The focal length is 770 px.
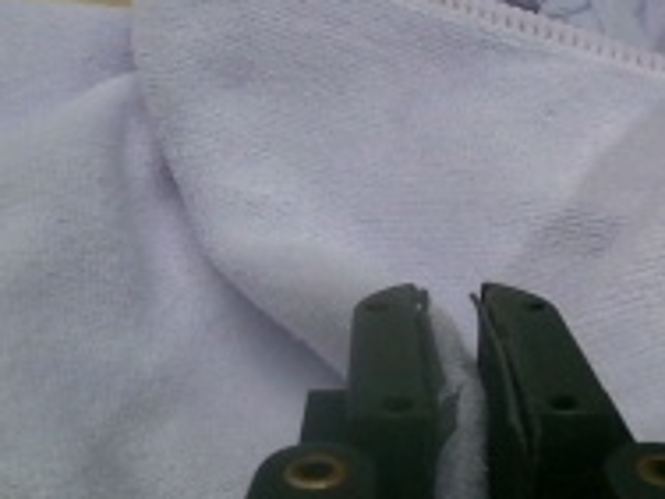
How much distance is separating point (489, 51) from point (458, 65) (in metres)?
0.011

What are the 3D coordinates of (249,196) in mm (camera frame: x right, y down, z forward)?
(-18, -11, 169)

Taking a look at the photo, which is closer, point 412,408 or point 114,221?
point 412,408

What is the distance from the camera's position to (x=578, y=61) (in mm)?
210

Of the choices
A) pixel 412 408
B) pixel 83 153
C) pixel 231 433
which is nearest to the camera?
pixel 412 408

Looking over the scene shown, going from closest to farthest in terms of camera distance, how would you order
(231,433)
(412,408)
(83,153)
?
(412,408), (231,433), (83,153)

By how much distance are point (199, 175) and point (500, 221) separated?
70mm

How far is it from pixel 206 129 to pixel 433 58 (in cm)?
6.6

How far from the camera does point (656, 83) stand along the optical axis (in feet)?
0.682

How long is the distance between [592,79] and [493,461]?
148 mm

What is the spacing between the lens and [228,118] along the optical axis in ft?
0.594

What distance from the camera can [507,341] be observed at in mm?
91

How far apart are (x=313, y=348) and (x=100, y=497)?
45mm

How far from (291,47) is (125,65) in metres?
0.043

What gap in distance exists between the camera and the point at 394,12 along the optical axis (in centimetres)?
20.6

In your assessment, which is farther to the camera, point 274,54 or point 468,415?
point 274,54

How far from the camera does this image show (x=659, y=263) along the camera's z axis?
0.140m

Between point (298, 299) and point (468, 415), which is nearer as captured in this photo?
point (468, 415)

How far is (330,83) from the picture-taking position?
0.195 metres

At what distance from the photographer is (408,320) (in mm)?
97

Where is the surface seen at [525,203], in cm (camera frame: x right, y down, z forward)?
(4.7, -1.1, 18.4)

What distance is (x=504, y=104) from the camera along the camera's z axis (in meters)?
0.202

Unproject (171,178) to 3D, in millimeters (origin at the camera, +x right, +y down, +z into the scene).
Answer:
(-37, -16, 180)
